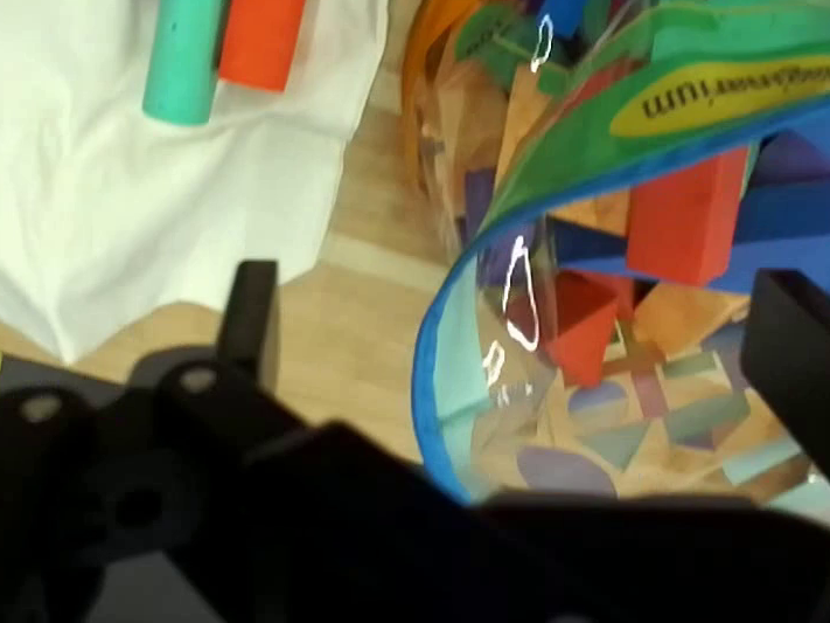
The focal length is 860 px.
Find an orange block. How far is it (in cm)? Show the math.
Location: (682, 206)
Edges: (630, 203), (736, 220)
Size in pixels = √((736 - 630)² + (220 - 203)²) = 107 px
Physical size ≈ 4.8 cm
Depth = focal length × physical size / size in pixels = 860 × 4.8 / 107 = 38.6 cm
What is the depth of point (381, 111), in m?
0.57
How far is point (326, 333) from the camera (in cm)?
67.1
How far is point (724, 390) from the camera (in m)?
0.49
